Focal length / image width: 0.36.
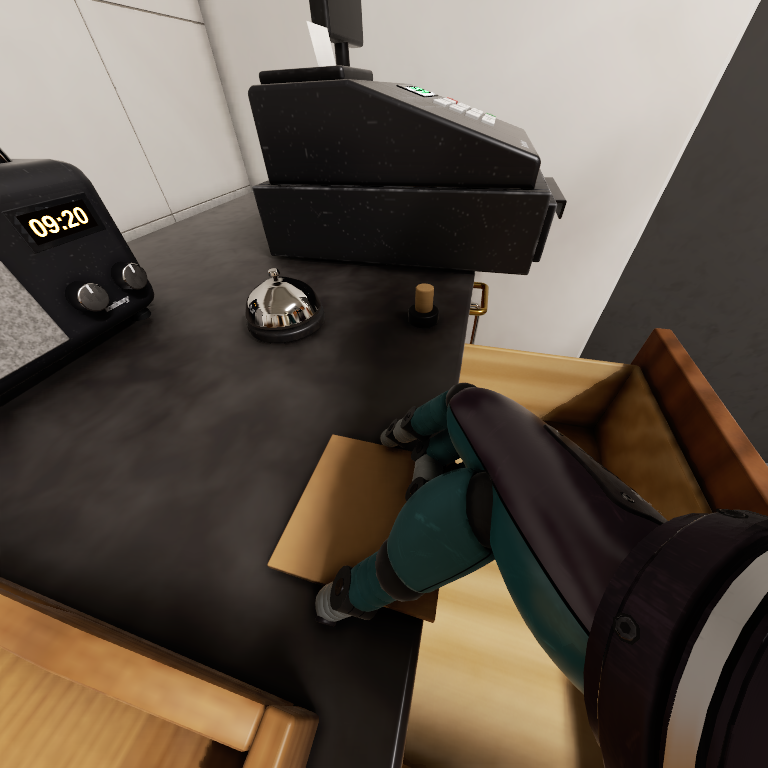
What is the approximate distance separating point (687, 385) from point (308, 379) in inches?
14.70

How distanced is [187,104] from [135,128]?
0.158m

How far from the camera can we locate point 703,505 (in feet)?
0.846

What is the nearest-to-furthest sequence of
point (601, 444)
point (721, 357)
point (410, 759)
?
point (410, 759) < point (601, 444) < point (721, 357)

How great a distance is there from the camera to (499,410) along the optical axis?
0.111 metres

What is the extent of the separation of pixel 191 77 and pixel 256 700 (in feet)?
3.321

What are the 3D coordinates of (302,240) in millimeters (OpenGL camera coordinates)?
(-122, 215, -459)

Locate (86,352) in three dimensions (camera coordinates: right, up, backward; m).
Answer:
(-0.311, 0.033, -0.321)

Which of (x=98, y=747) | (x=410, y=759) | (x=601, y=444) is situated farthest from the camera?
(x=601, y=444)

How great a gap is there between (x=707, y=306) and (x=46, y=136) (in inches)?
58.71

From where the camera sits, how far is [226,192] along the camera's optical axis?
0.794 m

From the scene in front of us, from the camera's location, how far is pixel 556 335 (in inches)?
36.37

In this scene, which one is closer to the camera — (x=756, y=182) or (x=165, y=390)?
(x=165, y=390)

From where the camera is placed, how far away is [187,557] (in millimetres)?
172

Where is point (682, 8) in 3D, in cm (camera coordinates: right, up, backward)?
(48.3, 60.8, -49.6)

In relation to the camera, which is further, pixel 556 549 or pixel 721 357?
pixel 721 357

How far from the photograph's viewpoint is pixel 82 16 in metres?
0.477

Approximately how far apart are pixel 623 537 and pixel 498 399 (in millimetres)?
61

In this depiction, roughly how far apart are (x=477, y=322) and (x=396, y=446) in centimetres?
74.7

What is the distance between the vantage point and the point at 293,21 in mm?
627

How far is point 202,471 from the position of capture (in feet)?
0.696

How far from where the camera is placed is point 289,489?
200 millimetres

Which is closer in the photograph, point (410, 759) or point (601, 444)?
point (410, 759)
